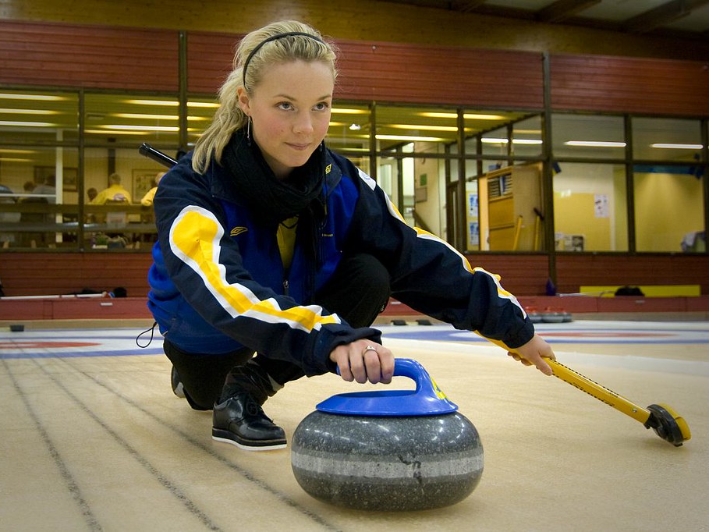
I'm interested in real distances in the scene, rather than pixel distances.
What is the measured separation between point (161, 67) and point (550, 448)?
403 inches

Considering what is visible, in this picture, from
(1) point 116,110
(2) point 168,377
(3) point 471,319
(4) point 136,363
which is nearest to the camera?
(3) point 471,319

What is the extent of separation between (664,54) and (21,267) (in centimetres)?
1167

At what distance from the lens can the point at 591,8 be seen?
1345 cm

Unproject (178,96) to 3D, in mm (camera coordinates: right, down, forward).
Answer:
(-2437, -2346, 10805)

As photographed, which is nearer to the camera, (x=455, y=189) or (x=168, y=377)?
(x=168, y=377)

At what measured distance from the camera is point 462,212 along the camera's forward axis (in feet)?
40.7

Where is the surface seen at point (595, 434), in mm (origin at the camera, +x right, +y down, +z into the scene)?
(496, 346, 1608)

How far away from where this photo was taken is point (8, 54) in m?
10.3

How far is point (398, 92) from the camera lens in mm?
11648

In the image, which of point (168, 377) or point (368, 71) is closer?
point (168, 377)

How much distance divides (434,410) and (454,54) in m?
11.6

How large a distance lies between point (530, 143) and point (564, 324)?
201 inches

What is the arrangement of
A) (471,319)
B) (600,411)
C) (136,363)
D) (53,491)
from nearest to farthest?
(53,491)
(471,319)
(600,411)
(136,363)

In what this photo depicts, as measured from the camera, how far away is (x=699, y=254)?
42.6 feet

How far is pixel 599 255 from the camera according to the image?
40.9ft

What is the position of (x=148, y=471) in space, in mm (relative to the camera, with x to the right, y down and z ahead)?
(-340, 340, 1291)

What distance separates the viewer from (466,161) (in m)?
12.4

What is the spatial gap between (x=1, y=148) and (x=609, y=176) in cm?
942

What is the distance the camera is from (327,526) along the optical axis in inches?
37.3

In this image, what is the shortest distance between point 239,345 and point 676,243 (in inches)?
510

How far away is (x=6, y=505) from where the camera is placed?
108cm

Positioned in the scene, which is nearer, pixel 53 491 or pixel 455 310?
pixel 53 491
